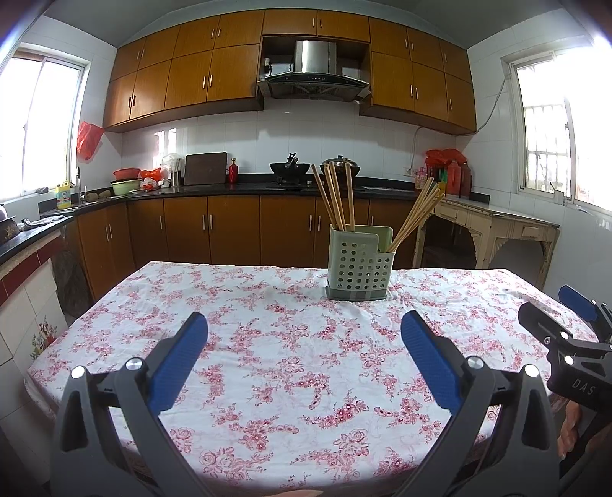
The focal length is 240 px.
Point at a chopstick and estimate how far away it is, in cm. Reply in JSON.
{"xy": [321, 190], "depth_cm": 38.8}
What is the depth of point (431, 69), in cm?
136.3
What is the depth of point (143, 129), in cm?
174.8
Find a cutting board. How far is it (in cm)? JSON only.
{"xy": [202, 168], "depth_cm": 186.4}
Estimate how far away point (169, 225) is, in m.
1.513
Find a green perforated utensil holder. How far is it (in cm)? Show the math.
Pixel: (360, 264)
Edges: (328, 260), (392, 265)
Size in pixels = sqrt((392 - 328)^2 + (265 - 260)^2) = 64 px
Actual size: about 12.5 cm
Depth = focal length * actual size / size in pixels = 240 * 12.5 / 64 = 46.9 cm
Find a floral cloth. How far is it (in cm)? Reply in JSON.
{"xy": [306, 390], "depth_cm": 24.1}
